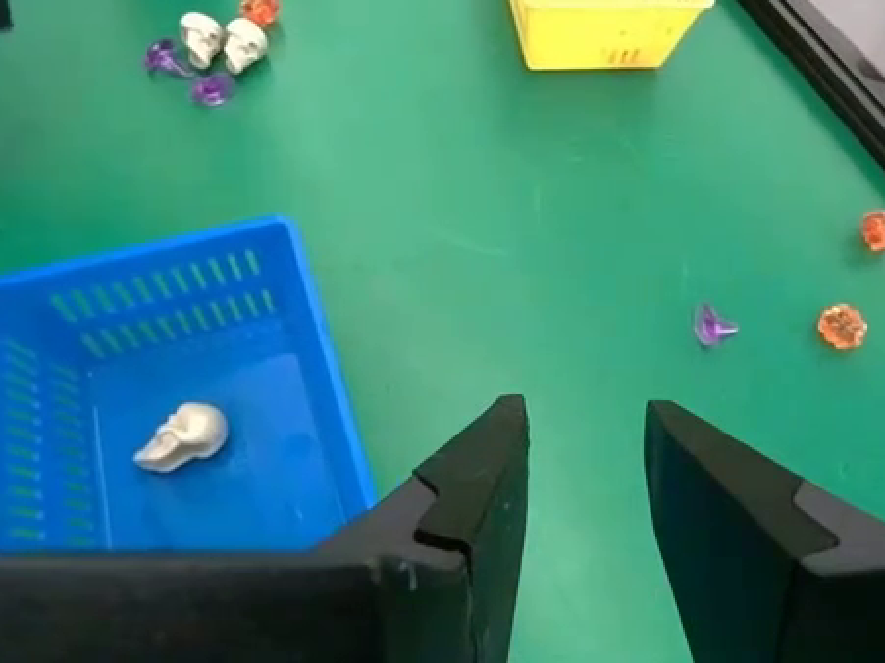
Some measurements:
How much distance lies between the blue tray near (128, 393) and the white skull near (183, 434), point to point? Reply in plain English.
It's about 4.5 cm.
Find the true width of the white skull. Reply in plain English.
I'd estimate 1.9 cm.
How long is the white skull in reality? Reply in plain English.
Roughly 3.3 cm at its longest.
